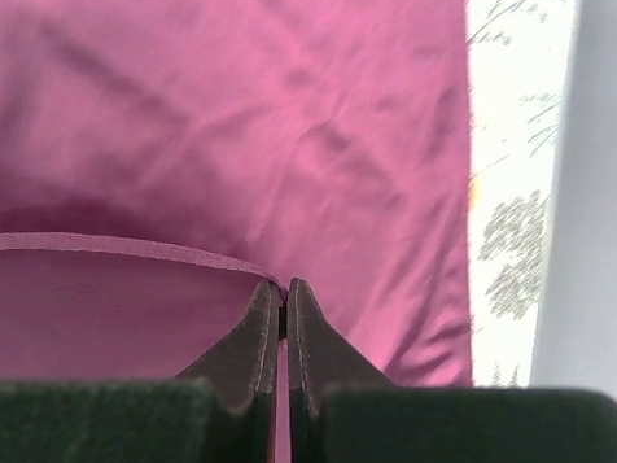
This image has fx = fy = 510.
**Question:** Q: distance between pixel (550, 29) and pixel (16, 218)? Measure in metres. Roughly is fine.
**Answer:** 0.29 m

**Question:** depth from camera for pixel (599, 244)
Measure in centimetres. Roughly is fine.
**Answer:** 34 cm

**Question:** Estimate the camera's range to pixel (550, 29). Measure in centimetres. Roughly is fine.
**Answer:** 29 cm

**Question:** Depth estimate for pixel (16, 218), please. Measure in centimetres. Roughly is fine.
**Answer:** 20 cm

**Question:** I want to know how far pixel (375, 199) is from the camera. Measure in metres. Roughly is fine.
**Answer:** 0.27 m

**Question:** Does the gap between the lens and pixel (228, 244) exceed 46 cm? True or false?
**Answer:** false

